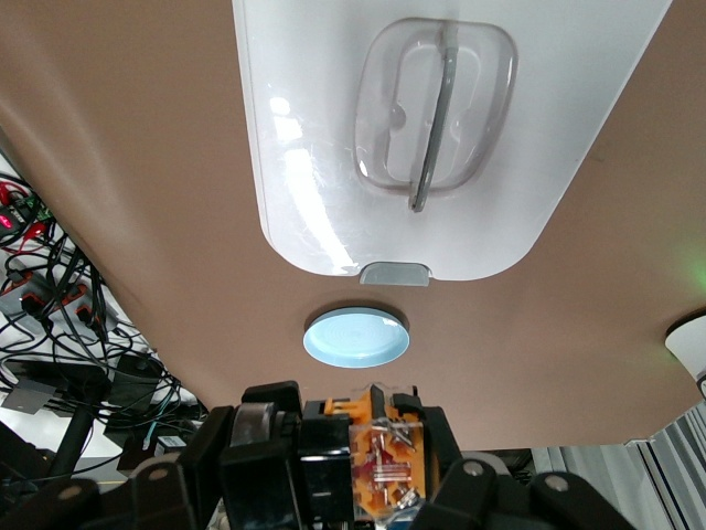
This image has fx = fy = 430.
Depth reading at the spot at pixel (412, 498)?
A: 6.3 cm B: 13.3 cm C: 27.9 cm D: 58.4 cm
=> B
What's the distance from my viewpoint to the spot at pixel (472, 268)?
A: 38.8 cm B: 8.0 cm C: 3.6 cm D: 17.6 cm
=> A
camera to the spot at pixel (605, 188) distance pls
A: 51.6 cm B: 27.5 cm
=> A
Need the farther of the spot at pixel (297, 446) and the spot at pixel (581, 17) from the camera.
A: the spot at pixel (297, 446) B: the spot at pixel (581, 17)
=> B
